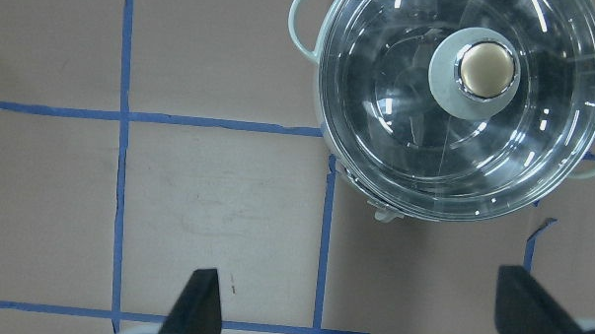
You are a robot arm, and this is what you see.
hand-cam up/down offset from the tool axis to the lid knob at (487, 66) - 7.4 centimeters up.
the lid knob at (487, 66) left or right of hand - Right.
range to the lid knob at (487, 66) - 31.9 centimeters.
